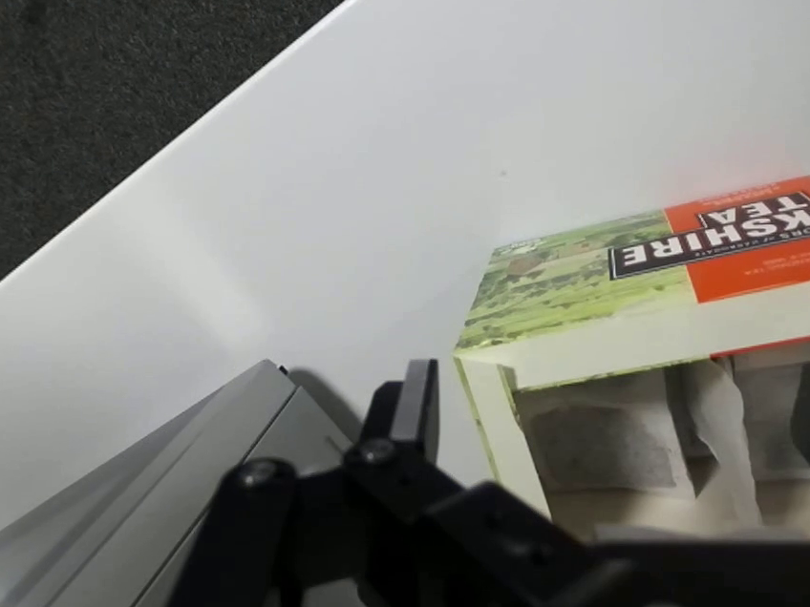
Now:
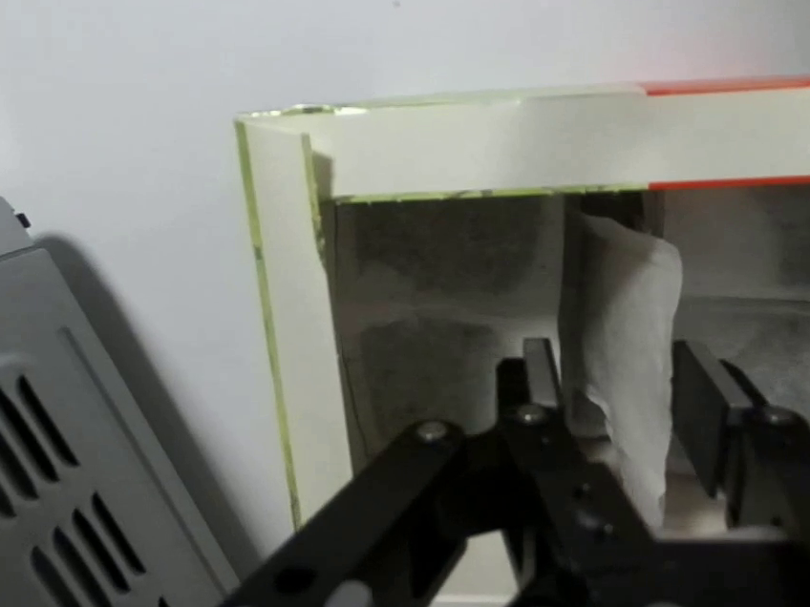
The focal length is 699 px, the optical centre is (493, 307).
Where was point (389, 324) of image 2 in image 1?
[550, 411]
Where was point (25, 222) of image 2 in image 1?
[285, 372]
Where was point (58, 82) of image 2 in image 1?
[287, 274]
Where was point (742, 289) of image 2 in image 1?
[798, 357]
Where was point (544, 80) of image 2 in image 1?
[624, 205]
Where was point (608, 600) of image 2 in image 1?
on the gripper
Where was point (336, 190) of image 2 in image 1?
[519, 385]
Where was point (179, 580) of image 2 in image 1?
hidden
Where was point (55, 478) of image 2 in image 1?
hidden
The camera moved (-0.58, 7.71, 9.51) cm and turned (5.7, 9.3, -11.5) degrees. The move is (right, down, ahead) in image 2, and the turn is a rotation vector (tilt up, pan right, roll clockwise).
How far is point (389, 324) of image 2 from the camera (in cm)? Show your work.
Match in image 1: (550, 411)
Lens distortion: small
With the camera's turn undone = (550, 411) rotated by (-5.7, -9.3, 11.5) degrees = (407, 481)
Parallax in y = 481 - 324 = 157 px
Pixels from centre = 481 - 307 = 174 px
Depth = (focal length · move down - pixels from centre · move ahead) / parallax = (699 · 7.71 - 174 · 9.51) / 157 = (5389.29 - 1654.74) / 157 = 3734.55 / 157 = 23.8 cm
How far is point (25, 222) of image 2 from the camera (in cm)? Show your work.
Match in image 1: (285, 372)
Lens distortion: small
With the camera's turn undone = (285, 372) rotated by (-5.7, -9.3, 11.5) degrees = (134, 391)
Parallax in y = 391 - 222 = 169 px
Pixels from centre = 391 - 307 = 84 px
Depth = (focal length · move down - pixels from centre · move ahead) / parallax = (699 · 7.71 - 84 · 9.51) / 169 = (5389.29 - 798.84) / 169 = 4590.45 / 169 = 27.2 cm
